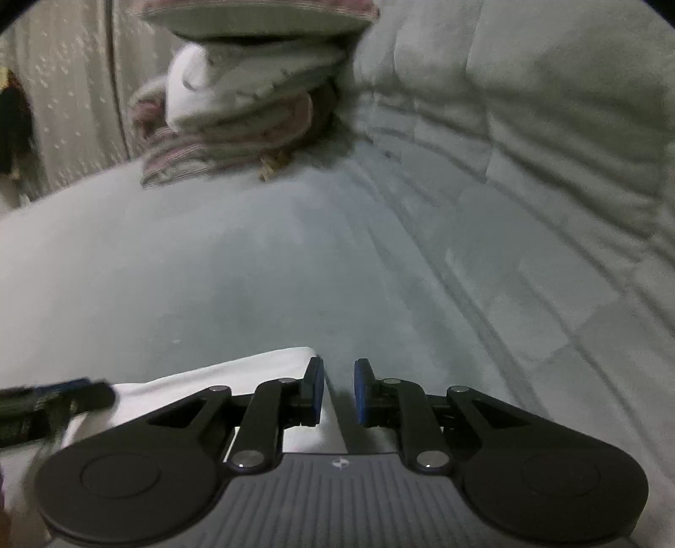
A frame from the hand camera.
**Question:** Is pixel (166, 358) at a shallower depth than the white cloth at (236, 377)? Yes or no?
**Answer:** no

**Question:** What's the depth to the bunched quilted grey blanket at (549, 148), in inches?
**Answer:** I'd estimate 5.3 inches.

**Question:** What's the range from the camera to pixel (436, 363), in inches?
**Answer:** Somewhere near 6.8 inches.

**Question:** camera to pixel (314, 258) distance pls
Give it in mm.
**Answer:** 271 millimeters.

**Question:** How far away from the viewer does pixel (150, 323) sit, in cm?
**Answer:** It's 24.0 centimeters away.

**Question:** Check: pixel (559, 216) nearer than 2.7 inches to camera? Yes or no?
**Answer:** no

